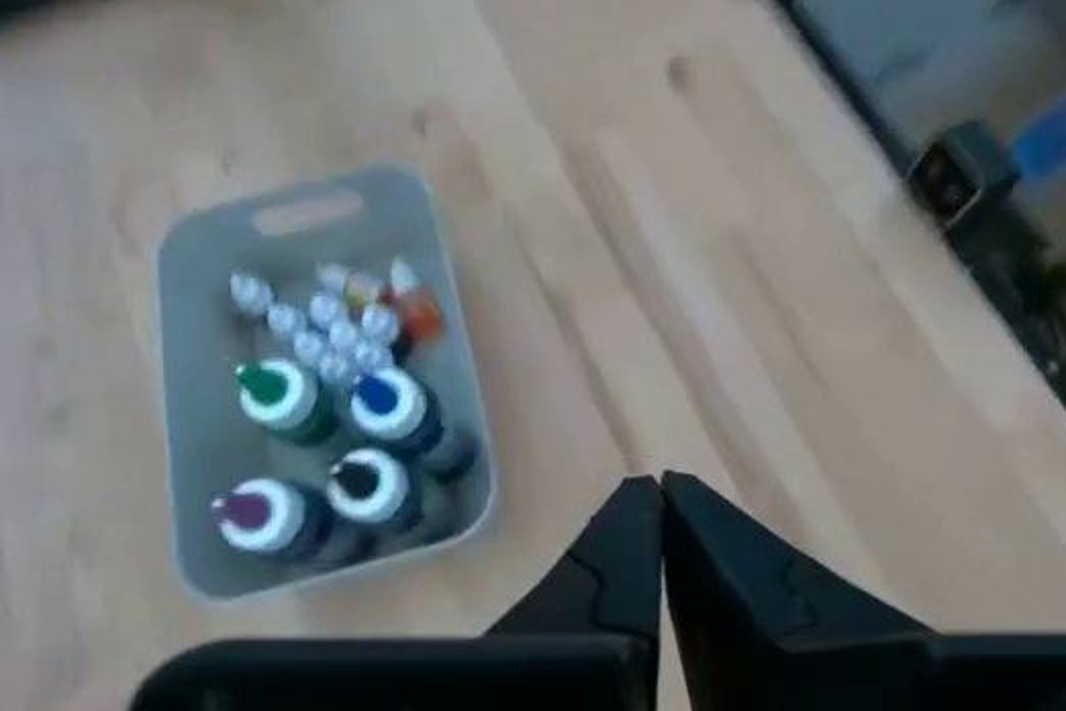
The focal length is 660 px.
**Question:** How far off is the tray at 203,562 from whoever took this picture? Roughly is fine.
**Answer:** About 28 cm from the camera.

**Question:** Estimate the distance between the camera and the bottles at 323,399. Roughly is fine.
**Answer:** Close to 30 cm.

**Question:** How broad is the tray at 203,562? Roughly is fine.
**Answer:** About 15 cm.

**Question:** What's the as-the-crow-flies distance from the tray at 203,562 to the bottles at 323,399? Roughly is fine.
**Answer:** Just about 8 cm.

